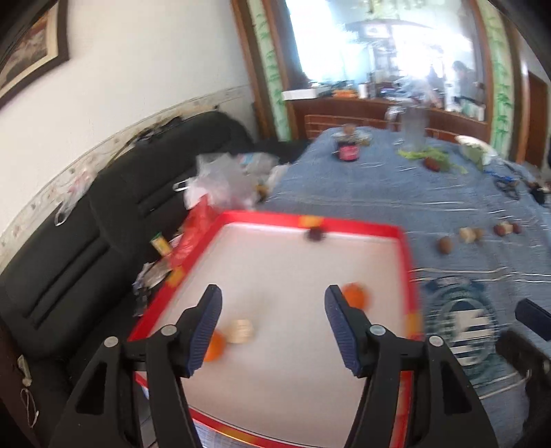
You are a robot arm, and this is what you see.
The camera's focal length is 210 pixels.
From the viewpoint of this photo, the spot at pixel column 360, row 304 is 0.18 m away.
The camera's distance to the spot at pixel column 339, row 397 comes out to 0.13 m.
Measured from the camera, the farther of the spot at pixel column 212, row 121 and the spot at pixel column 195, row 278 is the spot at pixel column 212, row 121.
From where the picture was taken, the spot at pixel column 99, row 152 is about 0.77 m away.
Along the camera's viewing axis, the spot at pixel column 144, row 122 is 0.93 m out.
